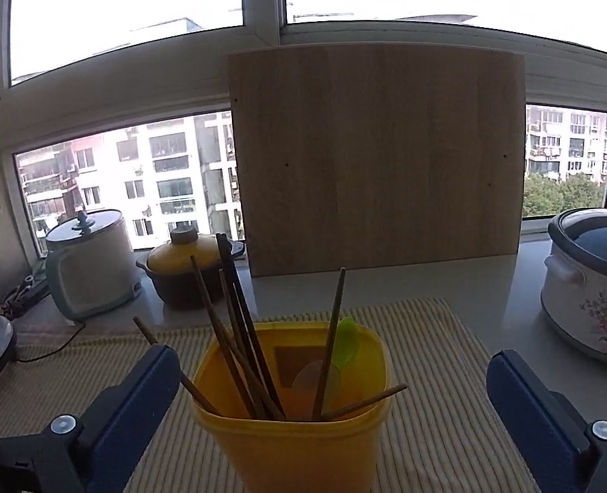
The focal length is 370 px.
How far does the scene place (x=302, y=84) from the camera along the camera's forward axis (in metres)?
0.590

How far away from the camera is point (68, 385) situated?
1.407ft

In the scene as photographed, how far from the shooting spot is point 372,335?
0.292m

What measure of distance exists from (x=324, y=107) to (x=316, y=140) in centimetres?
6.0

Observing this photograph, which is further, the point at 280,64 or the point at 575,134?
the point at 575,134

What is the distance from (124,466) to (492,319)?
0.556 metres

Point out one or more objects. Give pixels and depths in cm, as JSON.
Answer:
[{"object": "holder", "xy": [303, 454], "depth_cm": 22.5}, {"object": "chopsticks", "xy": [236, 319], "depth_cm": 30.7}]

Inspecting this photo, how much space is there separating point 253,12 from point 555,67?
0.630 meters

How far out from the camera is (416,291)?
0.612 meters

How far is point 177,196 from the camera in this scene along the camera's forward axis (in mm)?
765

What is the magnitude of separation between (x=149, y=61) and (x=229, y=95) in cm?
17.7

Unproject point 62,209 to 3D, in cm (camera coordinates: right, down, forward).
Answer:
(-59.1, -8.5, 76.8)

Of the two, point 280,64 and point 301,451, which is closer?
point 301,451

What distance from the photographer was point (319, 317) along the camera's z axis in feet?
1.826

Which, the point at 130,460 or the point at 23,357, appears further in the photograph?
the point at 23,357

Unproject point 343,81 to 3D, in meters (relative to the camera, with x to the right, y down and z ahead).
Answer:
(0.066, -0.282, 0.587)

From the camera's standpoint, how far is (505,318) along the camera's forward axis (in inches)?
20.03

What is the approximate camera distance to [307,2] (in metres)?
0.620
